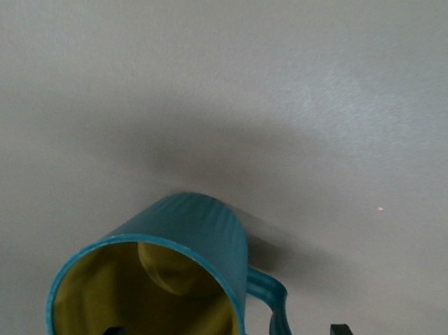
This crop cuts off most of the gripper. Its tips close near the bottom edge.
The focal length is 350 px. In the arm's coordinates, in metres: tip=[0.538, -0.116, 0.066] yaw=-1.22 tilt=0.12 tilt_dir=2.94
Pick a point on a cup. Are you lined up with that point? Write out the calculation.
Cup: pixel (173, 298)
Spot straight below the gripper: (228, 331)
Error right in the picture ≈ -0.043 m
Error up in the picture ≈ -0.014 m, after correcting for the viewing angle (in raw pixels, the point is above the landing spot)
Picture right, in the arm's axes = (cos(yaw), sin(yaw)) = (cos(-1.22), sin(-1.22)) = (0.344, -0.939)
Picture up, in the arm's axes = (-sin(yaw), cos(yaw)) = (0.939, 0.344)
Move = error right × picture right + error up × picture up = -0.043 × (0.344, -0.939) + (-0.014) × (0.939, 0.344) = (-0.028, 0.036) m
New position = tip + move = (0.538, -0.116) + (-0.028, 0.036) = (0.510, -0.080) m
Distance to move = √((-0.028)² + 0.036²) = 0.046 m
Lined up (within 0.02 m)? 0.046 ≥ 0.02, so no
